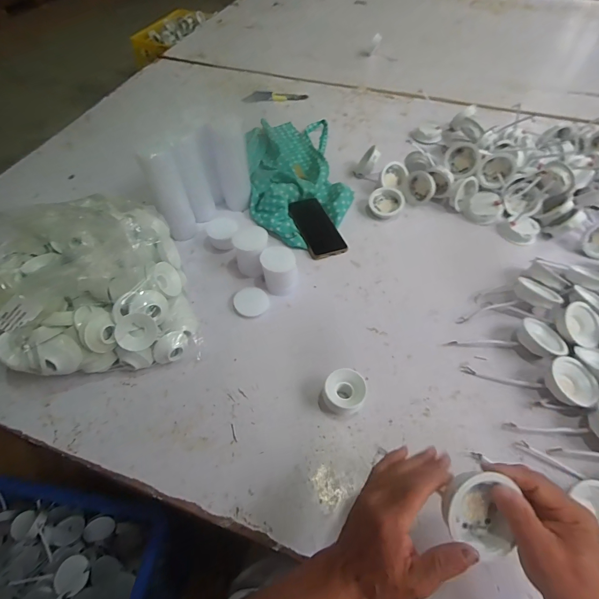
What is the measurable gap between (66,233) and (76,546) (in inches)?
30.17

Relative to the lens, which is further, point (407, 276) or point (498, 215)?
point (498, 215)

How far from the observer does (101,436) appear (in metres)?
0.474

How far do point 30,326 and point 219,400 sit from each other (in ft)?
0.936

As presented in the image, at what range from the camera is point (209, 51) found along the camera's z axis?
1.265 metres

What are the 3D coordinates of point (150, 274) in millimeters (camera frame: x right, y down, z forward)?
(-229, -38, 527)

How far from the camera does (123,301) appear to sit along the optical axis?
1.617 ft

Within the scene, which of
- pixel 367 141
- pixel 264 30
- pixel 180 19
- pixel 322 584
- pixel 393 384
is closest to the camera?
pixel 322 584

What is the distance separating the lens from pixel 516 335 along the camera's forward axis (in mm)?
598

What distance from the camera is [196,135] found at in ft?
2.088

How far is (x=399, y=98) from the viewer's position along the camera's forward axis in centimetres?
109.2

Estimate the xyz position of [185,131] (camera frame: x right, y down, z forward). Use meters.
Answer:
(-0.203, -0.296, 0.618)

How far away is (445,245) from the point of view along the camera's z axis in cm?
73.6

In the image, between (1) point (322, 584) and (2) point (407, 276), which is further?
(2) point (407, 276)

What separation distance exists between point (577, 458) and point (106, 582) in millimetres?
989

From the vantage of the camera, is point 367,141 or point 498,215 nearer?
point 498,215

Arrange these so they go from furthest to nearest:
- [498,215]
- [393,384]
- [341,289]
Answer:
[498,215]
[341,289]
[393,384]

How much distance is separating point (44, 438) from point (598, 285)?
35.91 inches

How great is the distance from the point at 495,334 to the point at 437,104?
78.7 cm

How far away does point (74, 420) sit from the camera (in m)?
0.486

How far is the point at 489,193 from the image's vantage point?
2.501ft

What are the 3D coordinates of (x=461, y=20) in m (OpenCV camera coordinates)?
(0.637, -1.107, 1.469)

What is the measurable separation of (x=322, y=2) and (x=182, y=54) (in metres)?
0.838
